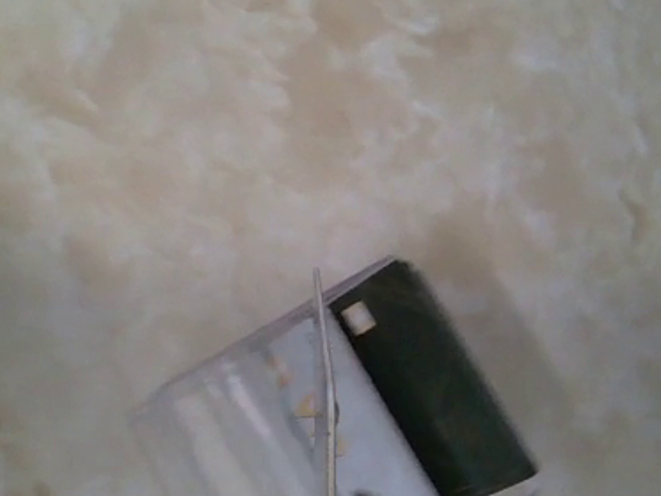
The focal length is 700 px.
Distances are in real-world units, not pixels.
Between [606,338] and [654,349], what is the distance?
26 mm

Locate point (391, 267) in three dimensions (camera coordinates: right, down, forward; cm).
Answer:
(2.3, 0.8, 25.8)

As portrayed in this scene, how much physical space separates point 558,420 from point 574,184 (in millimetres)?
120

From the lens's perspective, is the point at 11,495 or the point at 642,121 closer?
the point at 11,495

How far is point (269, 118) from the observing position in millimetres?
341

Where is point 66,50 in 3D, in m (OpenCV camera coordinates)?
(-0.124, -0.092, 0.334)

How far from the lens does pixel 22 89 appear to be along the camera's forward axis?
12.76 inches

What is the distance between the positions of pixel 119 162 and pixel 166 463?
0.447ft

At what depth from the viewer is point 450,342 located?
251 mm

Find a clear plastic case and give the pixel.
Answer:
[270, 440]

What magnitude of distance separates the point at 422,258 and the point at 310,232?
0.05 m

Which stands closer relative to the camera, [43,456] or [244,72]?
[43,456]

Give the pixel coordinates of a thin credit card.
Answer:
(324,384)

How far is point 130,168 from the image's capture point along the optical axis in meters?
0.32

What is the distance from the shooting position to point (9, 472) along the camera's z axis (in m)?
0.27

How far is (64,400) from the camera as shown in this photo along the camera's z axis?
286 mm

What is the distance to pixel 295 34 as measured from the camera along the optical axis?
14.05 inches

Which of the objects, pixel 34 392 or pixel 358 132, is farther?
pixel 358 132

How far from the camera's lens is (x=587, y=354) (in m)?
0.33
